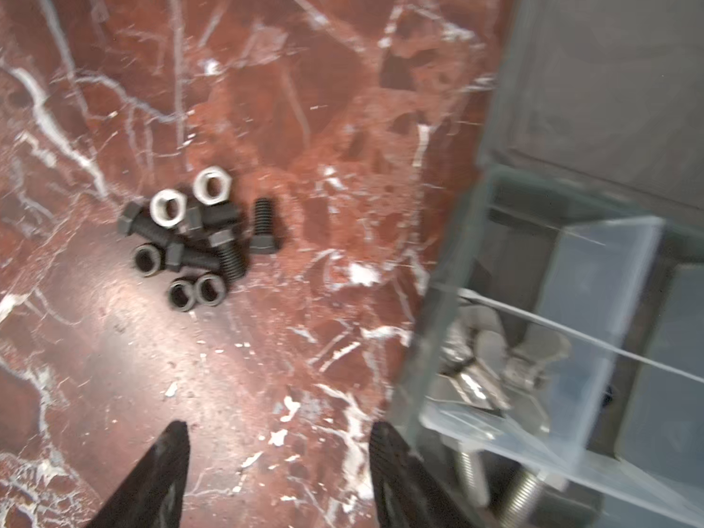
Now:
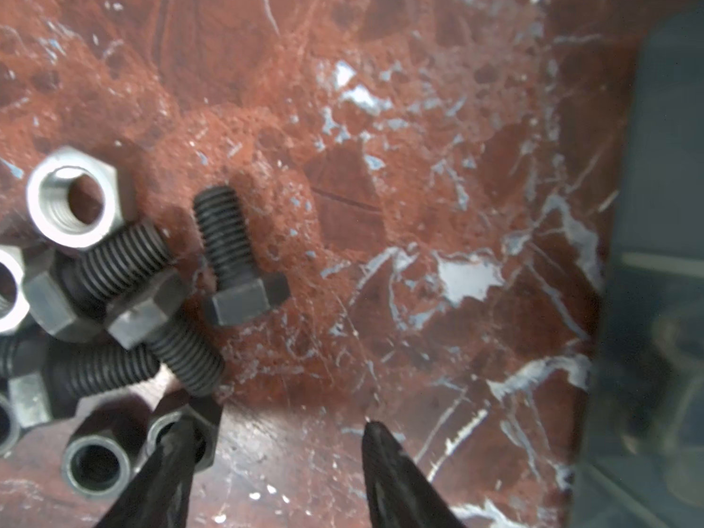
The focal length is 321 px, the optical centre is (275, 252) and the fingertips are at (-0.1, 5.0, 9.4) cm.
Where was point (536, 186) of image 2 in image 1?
[403, 243]
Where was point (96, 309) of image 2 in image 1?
[206, 229]
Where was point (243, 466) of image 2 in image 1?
[238, 328]
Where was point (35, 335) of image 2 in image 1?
[177, 232]
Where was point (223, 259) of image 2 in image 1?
[259, 227]
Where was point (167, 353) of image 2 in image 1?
[226, 255]
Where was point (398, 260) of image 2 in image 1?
[333, 255]
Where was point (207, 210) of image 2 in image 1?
[259, 205]
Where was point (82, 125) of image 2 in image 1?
[221, 158]
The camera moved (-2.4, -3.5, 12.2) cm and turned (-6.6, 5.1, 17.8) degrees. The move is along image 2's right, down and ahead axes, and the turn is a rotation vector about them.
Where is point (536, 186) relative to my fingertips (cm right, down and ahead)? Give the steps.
In image 1: (403, 243)
Lens distortion: small
Corrected for the turn = (403, 243) rotated by (6.6, -5.1, -17.8) degrees = (359, 173)
Disparity in x = 359 - 536 = -177 px
Pixels from centre = 359 - 275 = 84 px
Depth = (focal length * move right - pixels from centre * move ahead) / disparity = (321 * (-2.4) - 84 * 12.2) / (-177) = (-770.4 - 1024.8) / (-177) = -1795.2 / (-177) = 10.1 cm
Right of the camera = (x - centre x) * depth / focal length = (536 - 275) * 10.1 / 321 = 8.2 cm
Down from the camera = (y - centre y) * depth / focal length = (186 - 252) * 10.1 / 321 = -2.1 cm
From the fingertips = (right, down, depth) - fingertips = (8.2, -2.1, 10.1) - (-0.1, 5.0, 9.4) = (8.3, -7.1, 0.7) cm
Is that point where the fingertips would close? no
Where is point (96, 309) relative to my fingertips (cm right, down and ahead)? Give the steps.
In image 1: (206, 229)
Lens distortion: small
Corrected for the turn = (206, 229) rotated by (6.6, -5.1, -17.8) degrees = (165, 219)
Disparity in y = 219 - 309 = -90 px
Pixels from centre = 219 - 252 = -33 px
Depth = (focal length * move down - pixels from centre * move ahead) / disparity = (321 * (-3.5) - (-33) * 12.2) / (-90) = (-1123.5 - (-402.6)) / (-90) = -720.9 / (-90) = 8.0 cm
Right of the camera = (x - centre x) * depth / focal length = (96 - 275) * 8.0 / 321 = -4.5 cm
Down from the camera = (y - centre y) * depth / focal length = (309 - 252) * 8.0 / 321 = 1.4 cm
From the fingertips = (right, down, depth) - fingertips = (-4.5, 1.4, 8.0) - (-0.1, 5.0, 9.4) = (-4.4, -3.6, -1.4) cm
Is that point where the fingertips would close? no
